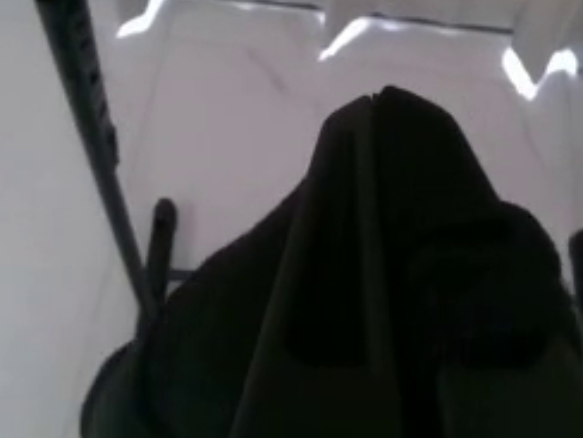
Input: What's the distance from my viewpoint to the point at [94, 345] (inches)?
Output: 48.2 inches
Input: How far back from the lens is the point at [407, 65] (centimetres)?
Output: 150.4 centimetres
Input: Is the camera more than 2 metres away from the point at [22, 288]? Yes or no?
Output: no
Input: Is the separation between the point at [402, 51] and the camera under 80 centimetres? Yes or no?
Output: no
